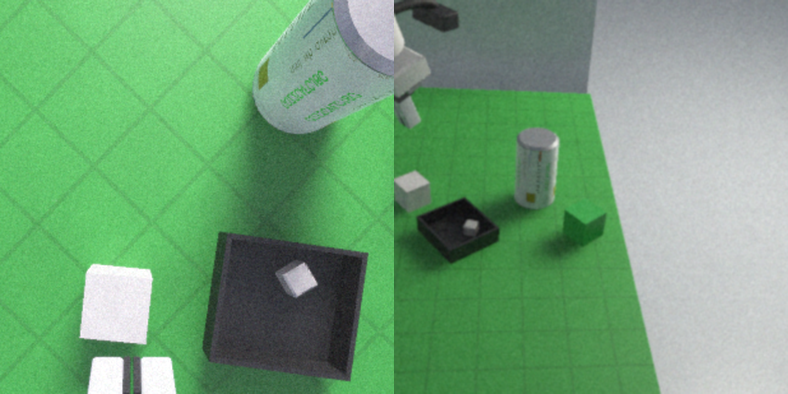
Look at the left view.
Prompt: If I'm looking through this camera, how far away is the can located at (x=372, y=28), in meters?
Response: 0.182

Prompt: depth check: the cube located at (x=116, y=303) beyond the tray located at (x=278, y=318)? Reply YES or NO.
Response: NO

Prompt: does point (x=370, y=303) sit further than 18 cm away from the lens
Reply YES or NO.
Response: YES

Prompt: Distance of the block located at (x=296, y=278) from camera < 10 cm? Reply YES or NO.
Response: NO

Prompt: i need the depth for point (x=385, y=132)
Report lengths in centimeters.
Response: 31.5

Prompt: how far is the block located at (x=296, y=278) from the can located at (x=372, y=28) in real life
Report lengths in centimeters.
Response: 15.7

